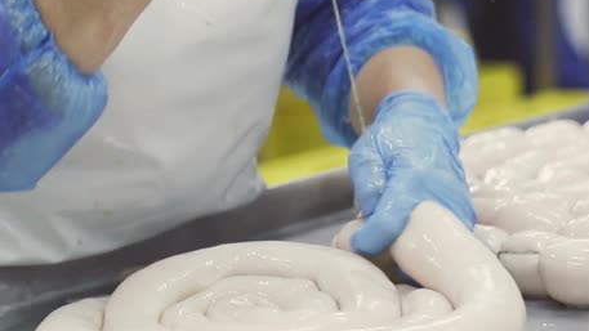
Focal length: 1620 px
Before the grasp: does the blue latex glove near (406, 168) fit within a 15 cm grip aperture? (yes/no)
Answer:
Yes
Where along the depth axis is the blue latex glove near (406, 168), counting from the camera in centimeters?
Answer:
The blue latex glove near (406, 168) sits about 144 cm away.
